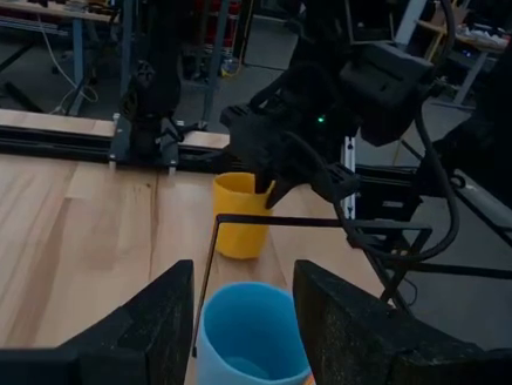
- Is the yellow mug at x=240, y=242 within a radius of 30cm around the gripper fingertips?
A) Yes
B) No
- B)
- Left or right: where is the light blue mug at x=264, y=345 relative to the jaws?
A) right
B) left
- A)
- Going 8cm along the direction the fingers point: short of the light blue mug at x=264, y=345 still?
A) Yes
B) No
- A)
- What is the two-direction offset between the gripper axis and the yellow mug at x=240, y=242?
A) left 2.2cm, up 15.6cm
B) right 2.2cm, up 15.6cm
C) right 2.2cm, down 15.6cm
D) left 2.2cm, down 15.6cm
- C)
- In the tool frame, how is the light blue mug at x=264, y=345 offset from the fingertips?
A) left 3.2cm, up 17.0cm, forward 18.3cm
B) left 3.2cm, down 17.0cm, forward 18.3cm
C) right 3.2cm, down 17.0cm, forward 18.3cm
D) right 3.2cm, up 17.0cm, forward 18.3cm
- C)
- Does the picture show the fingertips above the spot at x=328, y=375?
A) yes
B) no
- A)
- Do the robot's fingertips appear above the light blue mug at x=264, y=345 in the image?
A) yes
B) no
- A)
